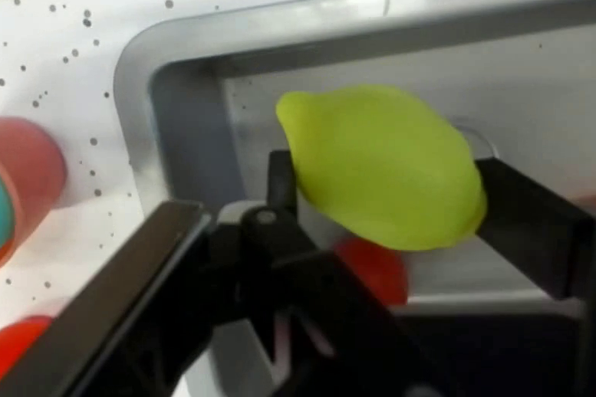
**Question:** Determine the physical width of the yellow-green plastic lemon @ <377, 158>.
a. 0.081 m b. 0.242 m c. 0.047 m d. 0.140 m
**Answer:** c. 0.047 m

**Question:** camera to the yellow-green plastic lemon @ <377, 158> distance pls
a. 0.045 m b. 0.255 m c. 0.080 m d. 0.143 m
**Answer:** d. 0.143 m

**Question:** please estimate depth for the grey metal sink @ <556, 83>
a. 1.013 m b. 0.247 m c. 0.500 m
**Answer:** b. 0.247 m

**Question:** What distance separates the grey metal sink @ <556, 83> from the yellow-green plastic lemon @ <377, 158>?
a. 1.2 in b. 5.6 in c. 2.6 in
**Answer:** b. 5.6 in

